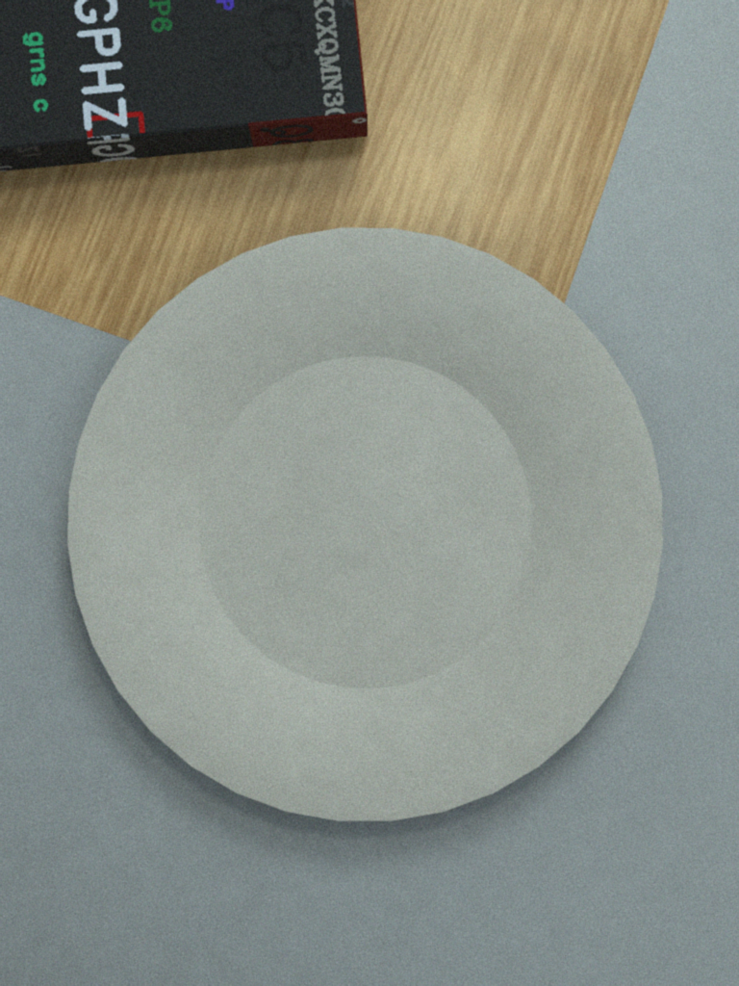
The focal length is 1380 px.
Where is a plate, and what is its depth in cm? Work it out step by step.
Pixel: (365, 524)
Edges: (68, 524), (661, 524)
Size in pixels = 661 - 68 = 593 px
Physical size ≈ 20.7 cm
Depth = focal length · physical size / size in pixels = 1380 · 20.7 / 593 = 48.2 cm
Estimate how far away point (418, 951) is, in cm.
48.3
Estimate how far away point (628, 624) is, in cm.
48.0
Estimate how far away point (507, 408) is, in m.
0.495
